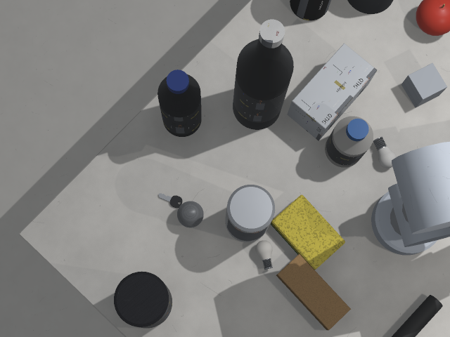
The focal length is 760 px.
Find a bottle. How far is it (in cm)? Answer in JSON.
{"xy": [262, 78], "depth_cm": 99.0}
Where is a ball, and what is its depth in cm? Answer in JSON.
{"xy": [190, 214], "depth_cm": 112.1}
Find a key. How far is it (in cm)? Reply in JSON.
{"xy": [172, 200], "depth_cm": 116.1}
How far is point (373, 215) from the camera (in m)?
1.146
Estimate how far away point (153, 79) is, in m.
1.869
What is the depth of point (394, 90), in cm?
121.1
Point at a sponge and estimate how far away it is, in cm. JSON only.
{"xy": [307, 232], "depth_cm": 113.3}
